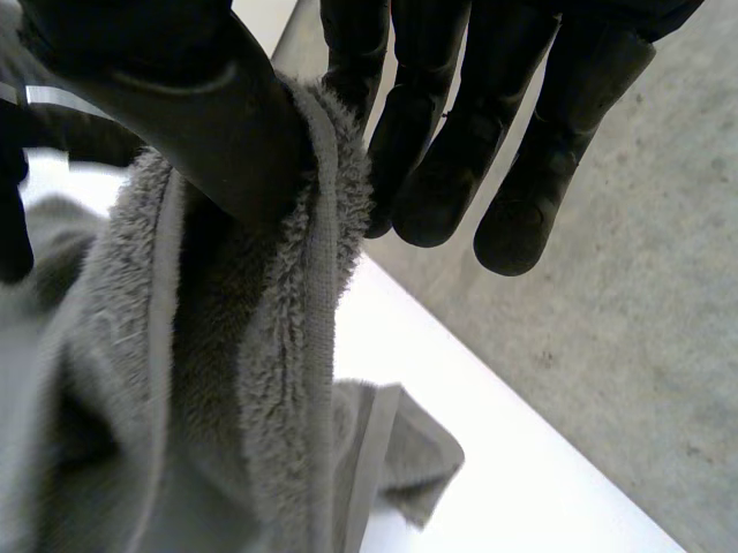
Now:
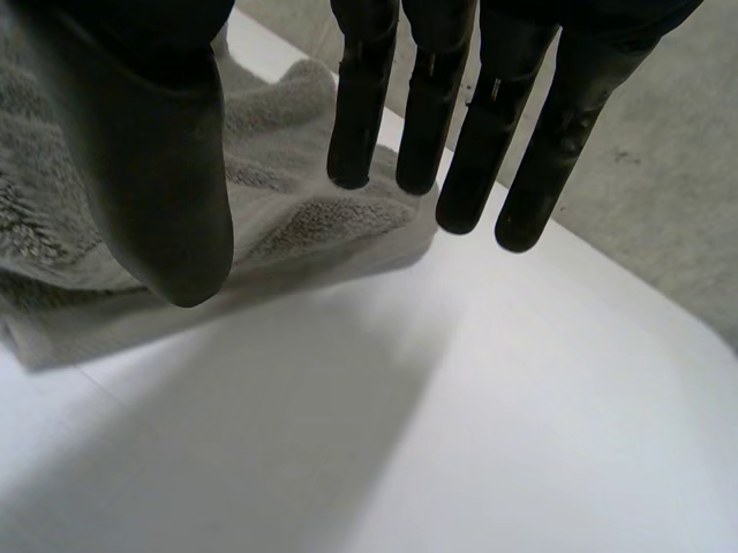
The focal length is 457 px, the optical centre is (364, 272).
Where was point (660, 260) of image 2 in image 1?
out of view
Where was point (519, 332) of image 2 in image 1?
out of view
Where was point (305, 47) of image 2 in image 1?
[415, 294]
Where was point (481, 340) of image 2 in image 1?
out of view
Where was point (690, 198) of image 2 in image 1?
out of view
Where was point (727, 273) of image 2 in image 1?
out of view
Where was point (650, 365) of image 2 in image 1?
out of view
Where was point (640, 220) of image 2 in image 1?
[716, 519]
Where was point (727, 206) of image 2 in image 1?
out of view
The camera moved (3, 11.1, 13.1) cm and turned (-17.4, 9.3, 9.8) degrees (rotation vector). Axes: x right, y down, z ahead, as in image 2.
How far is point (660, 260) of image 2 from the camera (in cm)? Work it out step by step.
In image 1: out of view, so can't triangulate
Estimated depth ≈ 56.1 cm
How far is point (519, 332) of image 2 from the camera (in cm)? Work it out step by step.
In image 1: out of view, so can't triangulate
Estimated depth ≈ 33.5 cm
